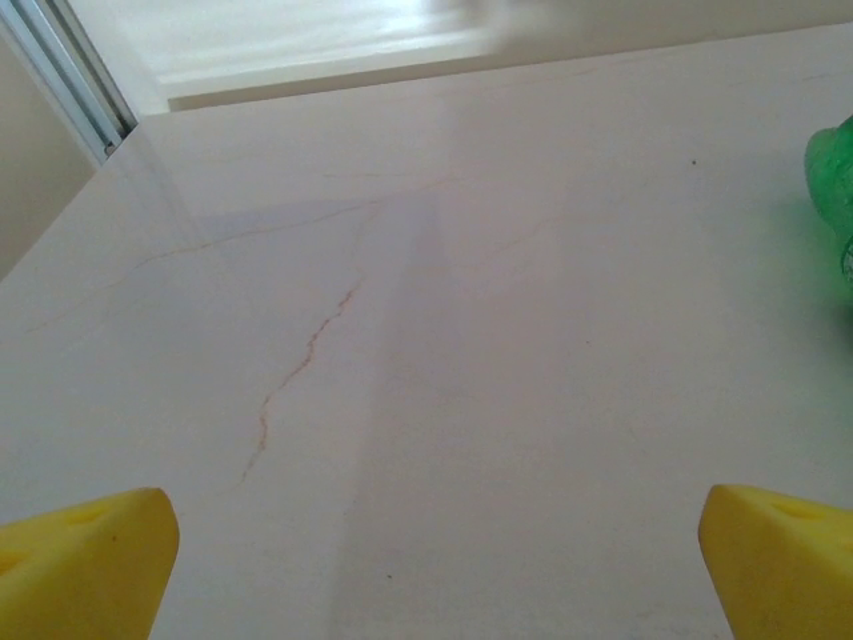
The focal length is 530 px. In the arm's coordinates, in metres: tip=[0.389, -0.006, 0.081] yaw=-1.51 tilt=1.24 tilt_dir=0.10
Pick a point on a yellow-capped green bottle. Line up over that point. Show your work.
Yellow-capped green bottle: pixel (831, 146)
Where the gripper would land: (466, 622)
Offset right in the image ≈ 0.146 m
Offset up in the image ≈ 0.139 m
Image right, in the arm's axes = (cos(yaw), sin(yaw)) = (cos(-1.51), sin(-1.51)) = (0.061, -0.998)
Image up, in the arm's axes = (-sin(yaw), cos(yaw)) = (0.998, 0.061)
Move = offset right × image right + offset up × image up = 0.146 × (0.061, -0.998) + 0.139 × (0.998, 0.061) = (0.148, -0.137) m
Goal = tip + move = (0.389, -0.006) + (0.148, -0.137) = (0.537, -0.143) m
Distance to move = √(0.148² + (-0.137)²) = 0.202 m
Lined up already (within 0.02 m)? 0.202 ≥ 0.02, so no
